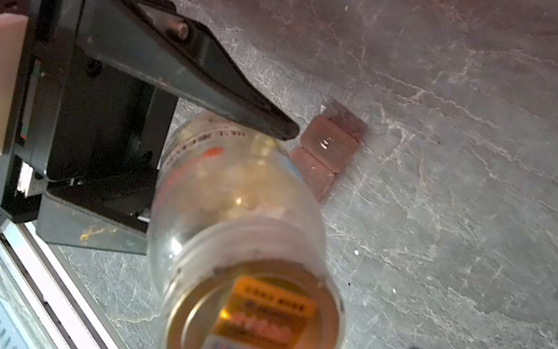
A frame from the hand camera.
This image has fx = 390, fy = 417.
### Given the spot at pixel (538, 263) and the bottle seen at (235, 203), return the one farther from the camera.
[A] the spot at pixel (538, 263) [B] the bottle seen at (235, 203)
A

### In three-dimensional space, how far apart are the bottle seen at (235, 203) and the spot at pixel (339, 331)?
[A] 21 mm [B] 60 mm [C] 35 mm [D] 12 mm
C

### Depth reading at the spot at pixel (477, 306)?
[A] 294 mm [B] 437 mm
A

### The spot at pixel (350, 85) is further than the spot at pixel (38, 220) by how much?
[A] 167 mm [B] 40 mm [C] 81 mm [D] 19 mm
A

